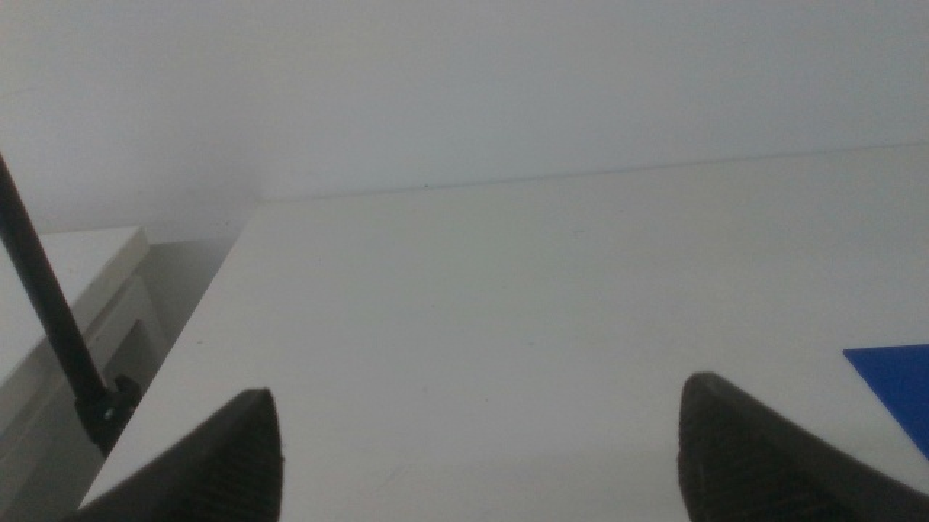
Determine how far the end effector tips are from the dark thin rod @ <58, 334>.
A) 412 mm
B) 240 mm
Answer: A
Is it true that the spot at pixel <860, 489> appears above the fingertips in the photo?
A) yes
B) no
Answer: B
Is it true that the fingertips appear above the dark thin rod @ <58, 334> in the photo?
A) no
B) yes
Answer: A
